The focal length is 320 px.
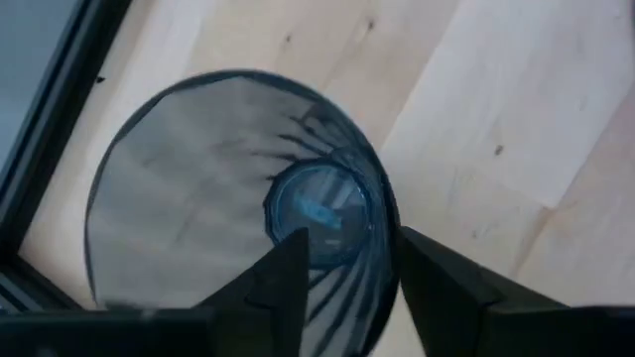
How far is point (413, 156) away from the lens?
0.180 meters

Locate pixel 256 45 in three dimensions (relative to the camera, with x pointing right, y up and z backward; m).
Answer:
(-0.041, 0.088, -0.205)

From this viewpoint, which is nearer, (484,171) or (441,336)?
(441,336)

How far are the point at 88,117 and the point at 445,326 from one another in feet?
0.885

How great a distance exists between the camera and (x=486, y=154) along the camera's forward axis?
17.1 cm

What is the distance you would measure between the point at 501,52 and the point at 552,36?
2.5 cm

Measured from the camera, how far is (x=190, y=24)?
0.218m

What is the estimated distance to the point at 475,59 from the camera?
17.4cm

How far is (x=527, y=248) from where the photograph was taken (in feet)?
0.540

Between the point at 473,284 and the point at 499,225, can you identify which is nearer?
the point at 473,284

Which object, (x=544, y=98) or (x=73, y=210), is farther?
(x=73, y=210)

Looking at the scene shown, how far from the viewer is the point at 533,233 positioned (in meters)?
0.164

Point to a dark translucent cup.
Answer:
(237,198)

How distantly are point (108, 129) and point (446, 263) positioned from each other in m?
0.246

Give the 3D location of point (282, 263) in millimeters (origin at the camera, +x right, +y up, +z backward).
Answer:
(-9, -20, -78)

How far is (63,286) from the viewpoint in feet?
0.765

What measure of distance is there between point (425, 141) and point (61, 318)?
0.565ft

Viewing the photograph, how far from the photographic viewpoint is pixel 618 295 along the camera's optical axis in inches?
6.09
